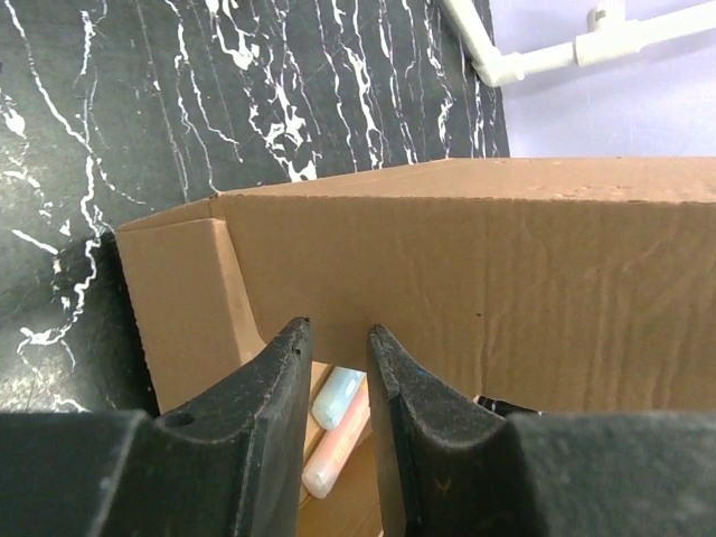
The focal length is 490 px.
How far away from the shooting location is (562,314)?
120 millimetres

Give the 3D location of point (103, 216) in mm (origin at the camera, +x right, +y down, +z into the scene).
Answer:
(-109, -22, 202)

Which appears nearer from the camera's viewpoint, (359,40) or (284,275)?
(284,275)

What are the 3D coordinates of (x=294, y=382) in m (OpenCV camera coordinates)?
(-0.014, 0.025, 0.106)

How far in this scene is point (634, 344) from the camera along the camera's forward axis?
0.115 m

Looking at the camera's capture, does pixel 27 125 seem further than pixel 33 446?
Yes

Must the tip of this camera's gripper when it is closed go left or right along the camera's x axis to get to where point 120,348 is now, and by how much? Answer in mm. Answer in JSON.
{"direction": "left", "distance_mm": 96}

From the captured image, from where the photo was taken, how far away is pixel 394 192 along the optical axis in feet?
0.445

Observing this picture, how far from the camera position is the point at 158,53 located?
22.9 centimetres

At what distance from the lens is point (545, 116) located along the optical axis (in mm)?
713

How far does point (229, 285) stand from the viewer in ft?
0.538

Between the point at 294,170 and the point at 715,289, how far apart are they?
9.67 inches

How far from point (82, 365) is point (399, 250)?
143 millimetres

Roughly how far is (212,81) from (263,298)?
0.150 meters

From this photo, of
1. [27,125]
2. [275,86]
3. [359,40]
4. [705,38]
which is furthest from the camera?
[705,38]

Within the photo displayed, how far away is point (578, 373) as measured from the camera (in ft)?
0.405

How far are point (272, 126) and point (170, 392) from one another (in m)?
0.169

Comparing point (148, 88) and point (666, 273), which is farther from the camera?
point (148, 88)

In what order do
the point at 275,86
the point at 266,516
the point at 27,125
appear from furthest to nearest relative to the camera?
the point at 275,86, the point at 27,125, the point at 266,516

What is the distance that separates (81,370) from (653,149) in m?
0.719

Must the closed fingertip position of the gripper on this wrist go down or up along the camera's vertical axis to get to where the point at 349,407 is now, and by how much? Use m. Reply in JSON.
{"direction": "down", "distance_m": 0.074}

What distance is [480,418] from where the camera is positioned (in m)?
0.076

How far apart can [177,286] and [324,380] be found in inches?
6.46

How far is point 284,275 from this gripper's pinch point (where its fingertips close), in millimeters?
25

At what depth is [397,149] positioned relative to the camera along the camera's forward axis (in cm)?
42.9

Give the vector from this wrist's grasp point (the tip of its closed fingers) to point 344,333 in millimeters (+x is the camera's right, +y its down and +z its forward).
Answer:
(2, 1, 3)

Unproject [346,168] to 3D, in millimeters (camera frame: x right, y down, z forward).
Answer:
(-9, -74, 358)
